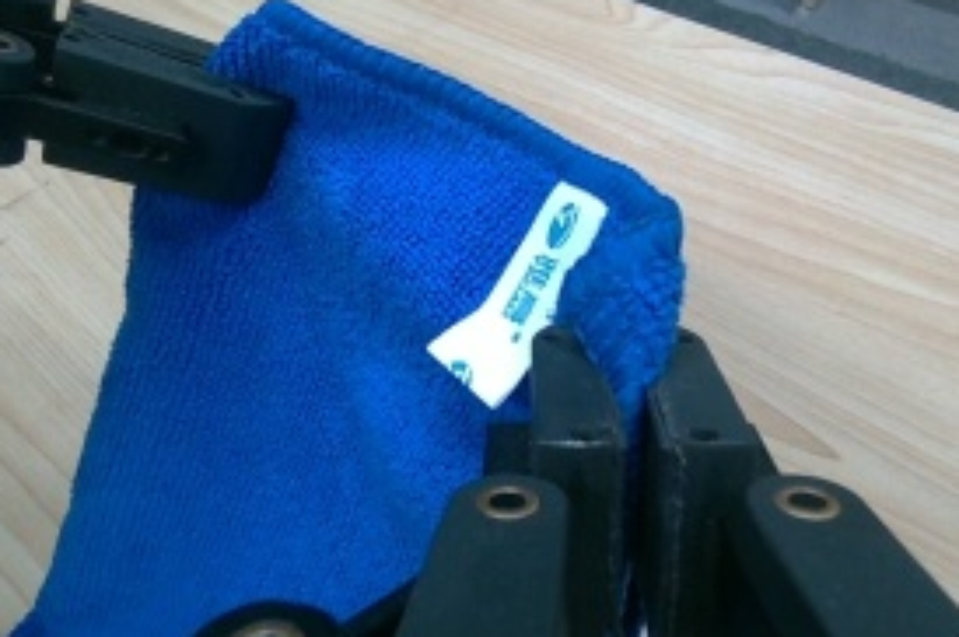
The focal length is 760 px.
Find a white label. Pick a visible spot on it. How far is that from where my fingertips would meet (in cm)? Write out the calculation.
Where the fingertips would meet: pixel (604, 376), depth ~ 11.2 cm
White label: pixel (481, 348), depth ~ 10.3 cm
Forward = object depth - fingertip depth = 10.3 - 11.2 = -0.9 cm
Right of the fingertips ~ -1.7 cm
Down from the fingertips ~ -0.4 cm
Straight-line distance = sqrt(forward**2 + right**2 + down**2) = sqrt((-0.9)**2 + (-1.7)**2 + (-0.4)**2) = 2.0 cm
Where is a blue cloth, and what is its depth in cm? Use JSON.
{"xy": [285, 435], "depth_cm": 14.9}
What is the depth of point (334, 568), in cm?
13.7
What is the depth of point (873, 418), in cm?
24.5
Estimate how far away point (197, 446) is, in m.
0.157
